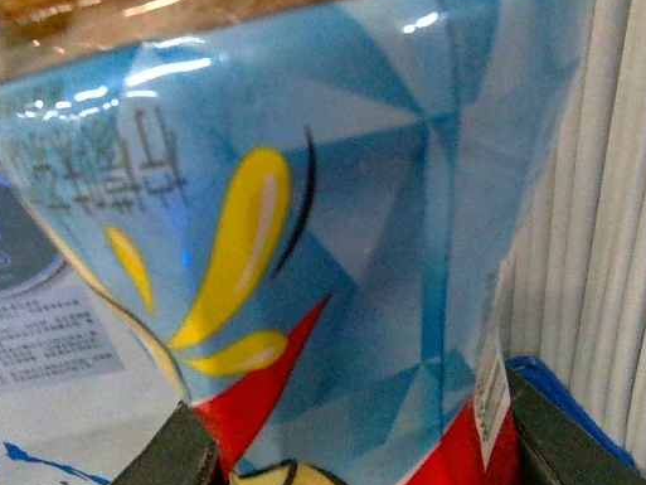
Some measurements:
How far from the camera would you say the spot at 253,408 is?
6.5 cm
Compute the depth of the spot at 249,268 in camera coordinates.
5.6 cm
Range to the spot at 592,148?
44.5 cm
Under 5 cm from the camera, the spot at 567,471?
no
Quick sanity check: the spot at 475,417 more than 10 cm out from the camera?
no
